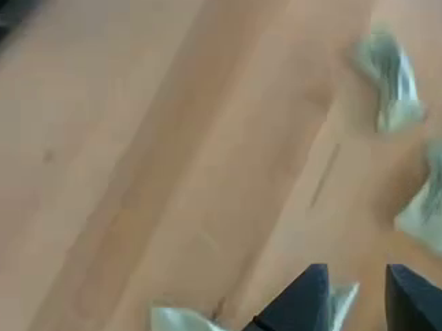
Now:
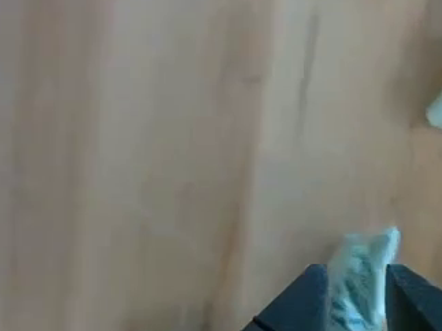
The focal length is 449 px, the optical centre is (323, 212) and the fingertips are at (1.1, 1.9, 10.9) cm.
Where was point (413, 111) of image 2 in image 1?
[386, 215]
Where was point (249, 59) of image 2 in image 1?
[292, 158]
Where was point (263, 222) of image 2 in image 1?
[272, 259]
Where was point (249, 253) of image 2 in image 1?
[255, 278]
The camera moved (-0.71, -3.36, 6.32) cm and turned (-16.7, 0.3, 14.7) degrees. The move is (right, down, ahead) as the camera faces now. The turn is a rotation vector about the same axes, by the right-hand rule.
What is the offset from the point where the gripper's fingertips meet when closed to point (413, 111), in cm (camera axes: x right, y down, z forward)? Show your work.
In image 1: (386, 215)
Lens distortion: small
With the camera's turn undone = (386, 215) rotated by (16.7, -0.3, -14.7) degrees = (368, 65)
Disparity in y = 65 - 111 = -46 px
Pixels from centre = 65 - 212 = -147 px
Depth = (focal length · move down - pixels from centre · move ahead) / disparity = (449 · (-3.36) - (-147) · 6.32) / (-46) = (-1508.64 - (-929.04)) / (-46) = -579.6 / (-46) = 12.6 cm
Right of the camera = (x - centre x) · depth / focal length = (413 - 323) · 12.6 / 449 = 2.5 cm
Down from the camera = (y - centre y) · depth / focal length = (111 - 212) · 12.6 / 449 = -2.8 cm
Offset = (right, down, depth) - fingertips = (2.5, -2.8, 12.6) - (1.1, 1.9, 10.9) = (1.4, -4.7, 1.7) cm
Between the fingers? no
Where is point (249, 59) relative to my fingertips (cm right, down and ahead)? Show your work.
In image 1: (292, 158)
Lens distortion: small
With the camera's turn undone = (292, 158) rotated by (16.7, -0.3, -14.7) degrees = (256, 29)
Disparity in y = 29 - 59 = -30 px
Pixels from centre = 29 - 212 = -183 px
Depth = (focal length · move down - pixels from centre · move ahead) / disparity = (449 · (-3.36) - (-183) · 6.32) / (-30) = (-1508.64 - (-1156.56)) / (-30) = -352.08 / (-30) = 11.7 cm
Right of the camera = (x - centre x) · depth / focal length = (249 - 323) · 11.7 / 449 = -1.9 cm
Down from the camera = (y - centre y) · depth / focal length = (59 - 212) · 11.7 / 449 = -4.0 cm
Offset = (right, down, depth) - fingertips = (-1.9, -4.0, 11.7) - (1.1, 1.9, 10.9) = (-3.0, -5.9, 0.8) cm
Between the fingers? no
